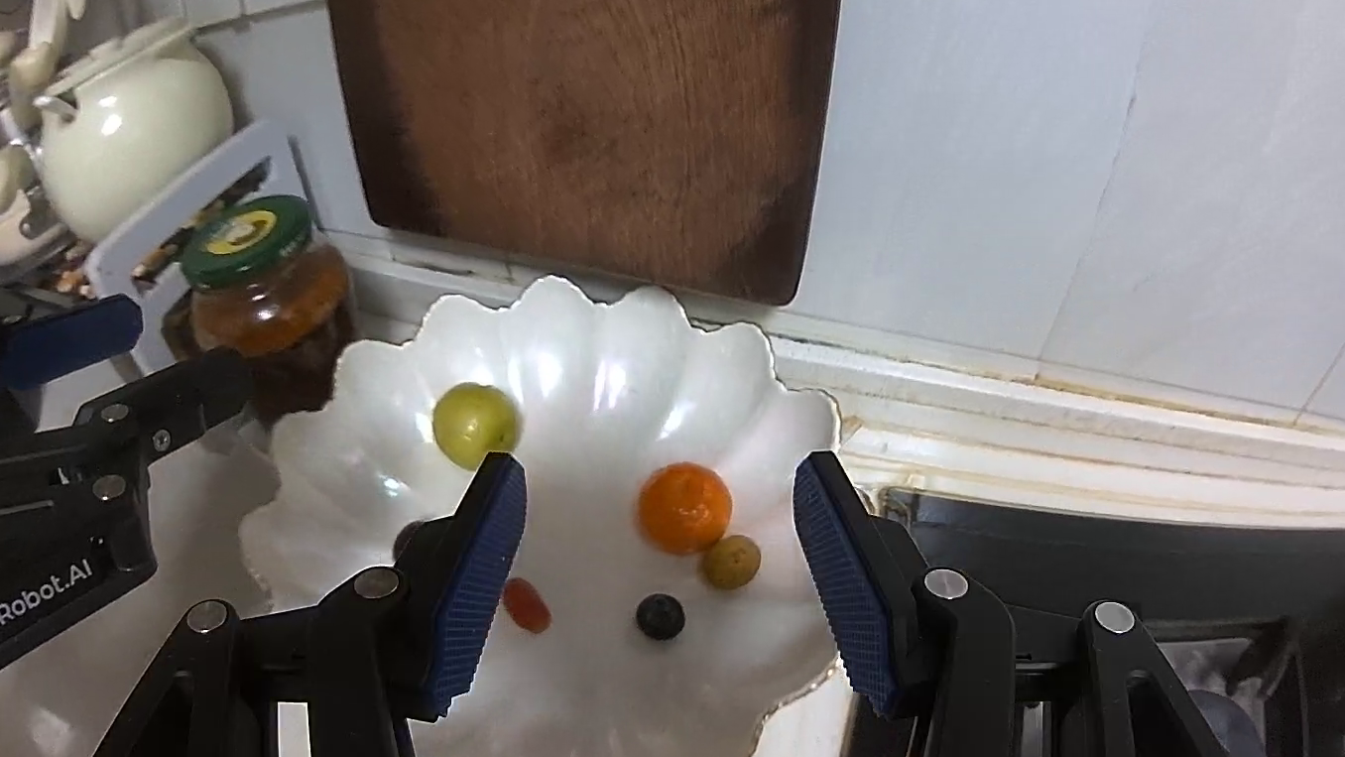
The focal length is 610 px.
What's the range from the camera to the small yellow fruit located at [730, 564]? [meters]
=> It's roughly 0.257 m from the lens.
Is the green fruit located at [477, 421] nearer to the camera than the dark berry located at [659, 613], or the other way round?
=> The dark berry is closer.
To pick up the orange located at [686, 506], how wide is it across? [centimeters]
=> About 4.5 cm across.
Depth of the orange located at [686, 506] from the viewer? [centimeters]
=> About 27.1 cm from the camera.
